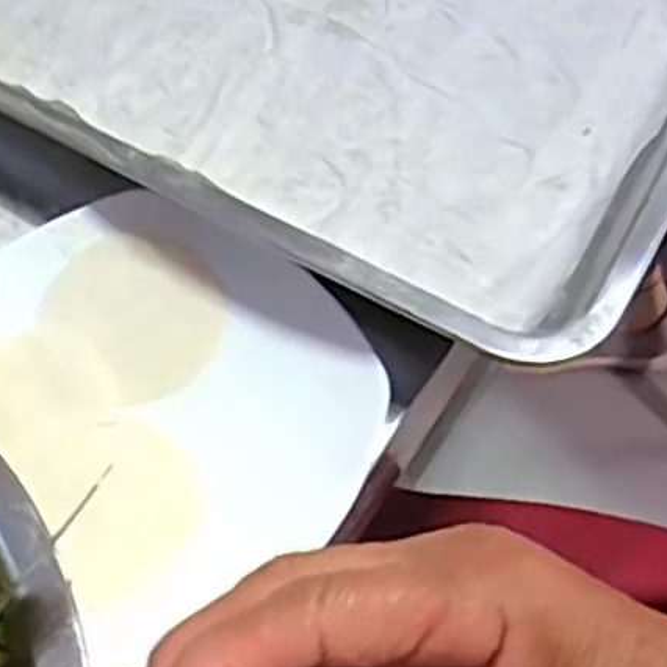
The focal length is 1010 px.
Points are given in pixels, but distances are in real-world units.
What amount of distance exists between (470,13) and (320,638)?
388 millimetres

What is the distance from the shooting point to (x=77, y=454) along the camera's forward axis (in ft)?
1.23

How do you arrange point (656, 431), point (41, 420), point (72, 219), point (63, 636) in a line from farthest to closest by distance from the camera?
point (656, 431), point (72, 219), point (41, 420), point (63, 636)

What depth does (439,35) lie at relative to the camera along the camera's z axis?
51.3cm

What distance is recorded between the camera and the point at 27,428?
1.248 feet

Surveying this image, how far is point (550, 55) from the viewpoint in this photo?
507mm

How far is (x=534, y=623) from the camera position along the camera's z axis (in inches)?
8.59

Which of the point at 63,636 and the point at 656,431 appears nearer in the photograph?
the point at 63,636

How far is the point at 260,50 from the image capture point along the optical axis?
1.653 ft

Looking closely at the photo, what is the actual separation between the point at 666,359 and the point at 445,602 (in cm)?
89.4

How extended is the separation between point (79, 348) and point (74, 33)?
0.20 meters

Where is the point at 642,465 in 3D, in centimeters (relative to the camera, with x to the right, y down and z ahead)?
(31.0, 13.2, 107.1)

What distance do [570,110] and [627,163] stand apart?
4.6 centimetres

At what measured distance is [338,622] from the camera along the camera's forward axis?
21.9 cm

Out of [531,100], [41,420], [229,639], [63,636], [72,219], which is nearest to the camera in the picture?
[229,639]

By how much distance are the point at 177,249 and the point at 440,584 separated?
0.761ft

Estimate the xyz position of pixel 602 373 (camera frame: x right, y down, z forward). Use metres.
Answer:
(0.277, 0.040, 1.090)

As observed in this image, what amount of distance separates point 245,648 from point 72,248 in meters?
0.24

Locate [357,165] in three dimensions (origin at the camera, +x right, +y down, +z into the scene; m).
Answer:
(0.011, -0.078, 0.468)

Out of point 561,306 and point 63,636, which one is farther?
point 561,306

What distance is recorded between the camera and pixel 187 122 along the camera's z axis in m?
0.48

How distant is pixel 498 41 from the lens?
1.675ft

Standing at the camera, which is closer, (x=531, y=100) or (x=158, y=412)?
(x=158, y=412)
